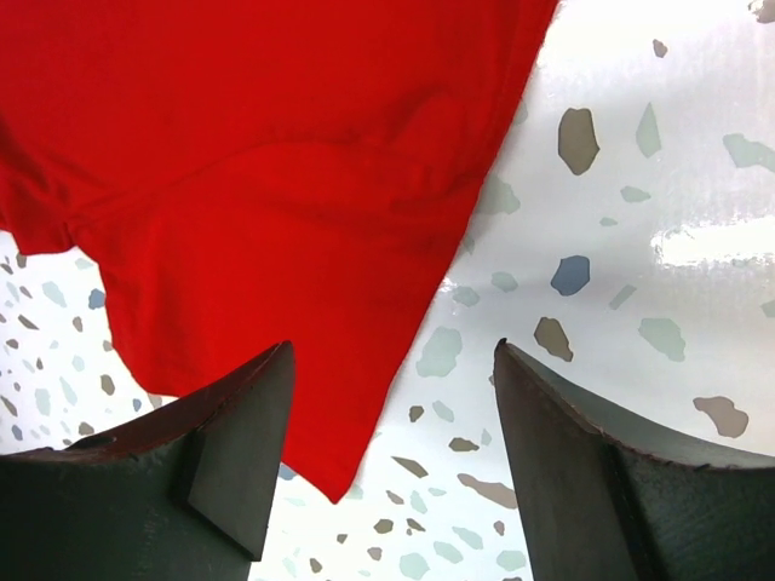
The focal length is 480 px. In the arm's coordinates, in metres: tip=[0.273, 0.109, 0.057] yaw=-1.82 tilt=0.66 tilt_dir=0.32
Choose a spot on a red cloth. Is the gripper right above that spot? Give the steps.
Red cloth: at (268, 166)
Spot straight below the gripper: (440, 306)
Offset right in the picture ≈ -0.073 m
Offset up in the picture ≈ 0.053 m
Picture right, in the arm's axes = (cos(yaw), sin(yaw)) = (cos(-1.82), sin(-1.82)) = (-0.247, -0.969)
Picture up, in the arm's axes = (-sin(yaw), cos(yaw)) = (0.969, -0.247)
Move = offset right × picture right + offset up × picture up = -0.073 × (-0.247, -0.969) + 0.053 × (0.969, -0.247) = (0.069, 0.058) m
New position = tip + move = (0.273, 0.109) + (0.069, 0.058) = (0.342, 0.167) m
Length of the move = √(0.069² + 0.058²) = 0.090 m
Lined up (within 0.02 m)? 0.090 ≥ 0.02, so no
